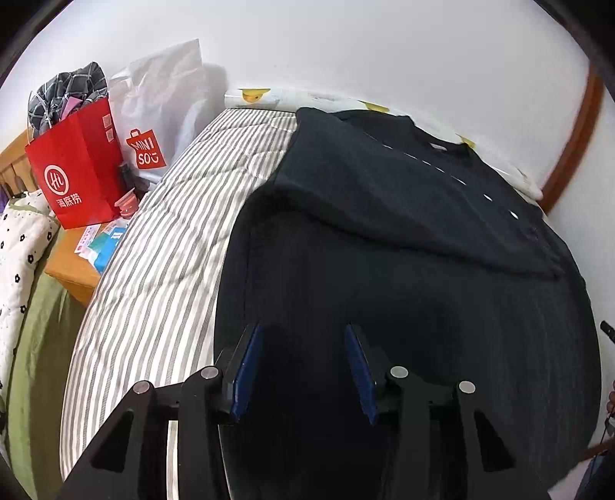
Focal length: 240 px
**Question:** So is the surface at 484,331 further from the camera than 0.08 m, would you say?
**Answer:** Yes.

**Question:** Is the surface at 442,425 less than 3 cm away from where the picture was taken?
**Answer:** No.

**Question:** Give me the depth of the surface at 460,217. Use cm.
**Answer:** 23 cm.

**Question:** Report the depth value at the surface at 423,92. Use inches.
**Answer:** 14 in.

